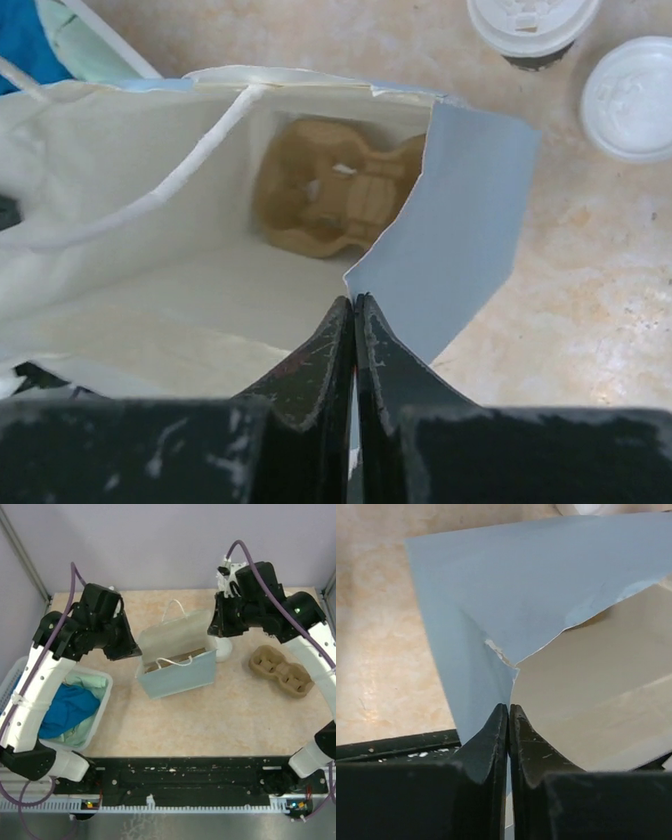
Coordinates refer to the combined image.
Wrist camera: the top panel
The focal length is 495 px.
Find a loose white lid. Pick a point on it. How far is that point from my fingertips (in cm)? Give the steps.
Where the fingertips would meet: pixel (355, 302), depth ~ 14.9 cm
Loose white lid: pixel (648, 96), depth ~ 37.5 cm
Ahead = object depth - fingertip depth = 37.5 - 14.9 = 22.6 cm
Right of the fingertips ~ 21.8 cm
Down from the fingertips ~ -12.6 cm
Distance = sqrt(ahead**2 + right**2 + down**2) = sqrt(22.6**2 + 21.8**2 + (-12.6)**2) = 33.8 cm
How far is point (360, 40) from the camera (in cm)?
49.2
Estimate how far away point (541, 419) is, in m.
0.033
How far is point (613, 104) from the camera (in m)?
0.382
